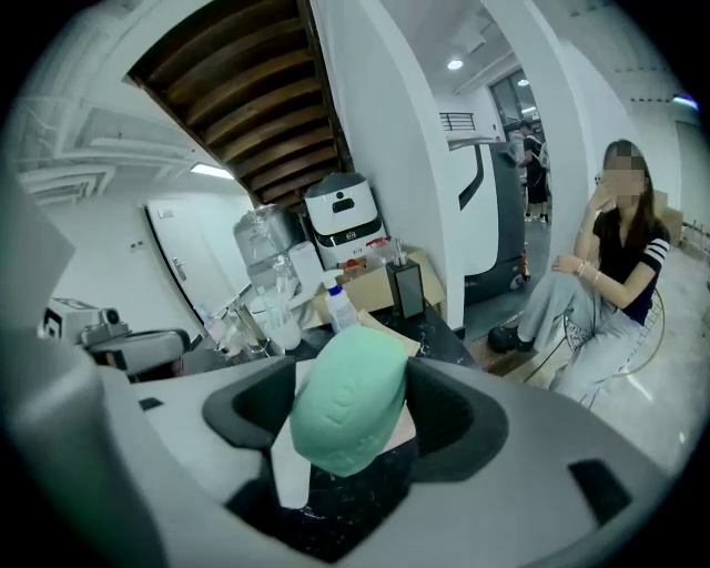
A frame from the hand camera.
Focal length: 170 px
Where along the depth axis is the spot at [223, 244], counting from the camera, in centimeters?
Estimated at 271.1 cm.

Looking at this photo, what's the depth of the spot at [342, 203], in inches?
Close to 45.2 in.

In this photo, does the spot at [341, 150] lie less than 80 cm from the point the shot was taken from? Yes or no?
No.

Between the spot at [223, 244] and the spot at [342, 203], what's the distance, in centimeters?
Straight line: 288.1 cm.

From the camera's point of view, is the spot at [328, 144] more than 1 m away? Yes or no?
Yes.

